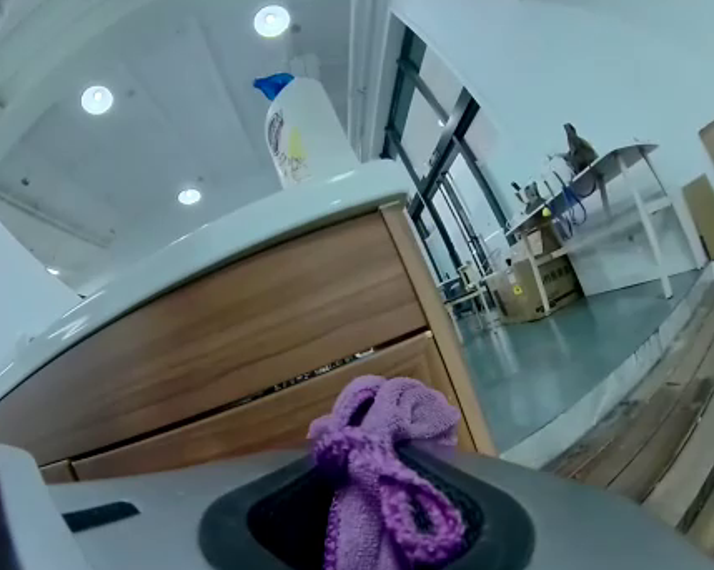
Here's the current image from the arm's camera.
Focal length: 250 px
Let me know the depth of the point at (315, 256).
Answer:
13.5 centimetres
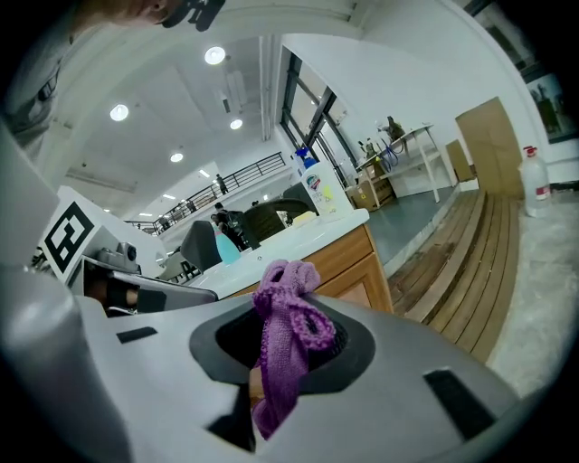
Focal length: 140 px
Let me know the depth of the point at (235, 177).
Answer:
562.3 centimetres
